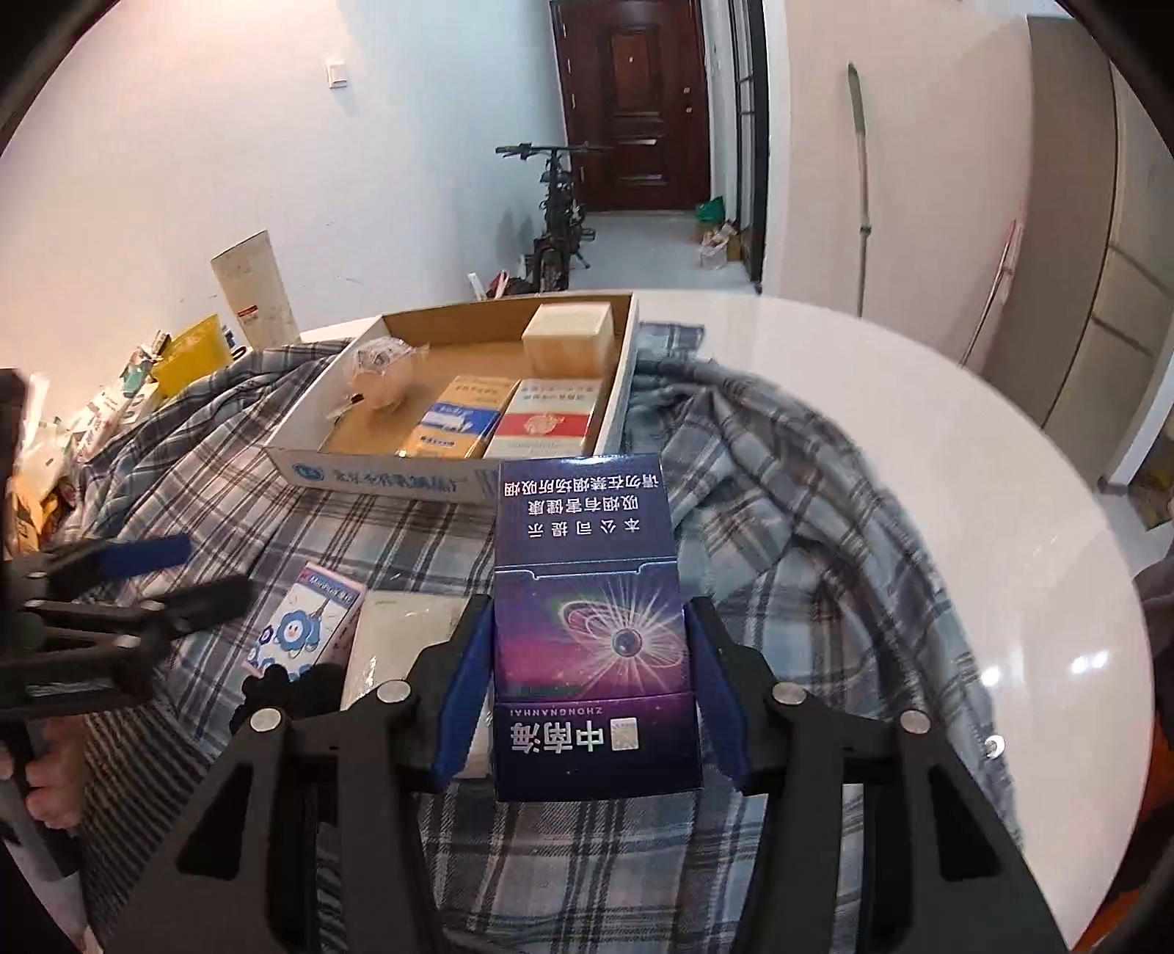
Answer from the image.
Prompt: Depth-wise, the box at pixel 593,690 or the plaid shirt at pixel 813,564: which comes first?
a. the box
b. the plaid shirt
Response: a

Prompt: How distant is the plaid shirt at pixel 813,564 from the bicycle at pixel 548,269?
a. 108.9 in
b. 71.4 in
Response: b

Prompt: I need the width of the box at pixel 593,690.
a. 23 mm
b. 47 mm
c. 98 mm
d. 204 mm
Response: b

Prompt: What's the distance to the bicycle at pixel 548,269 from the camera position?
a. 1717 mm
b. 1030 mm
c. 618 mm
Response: a

